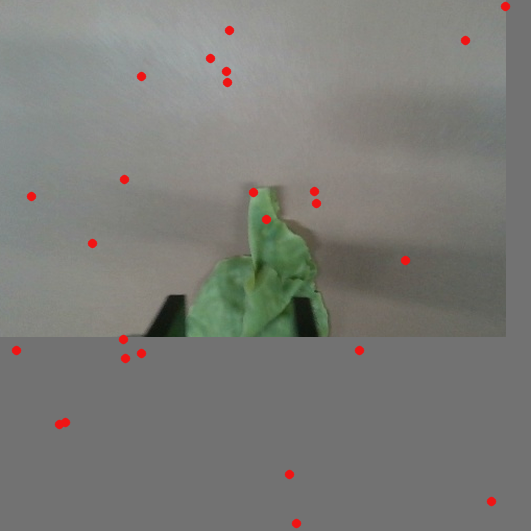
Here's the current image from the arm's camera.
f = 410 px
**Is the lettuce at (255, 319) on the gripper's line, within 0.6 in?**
no

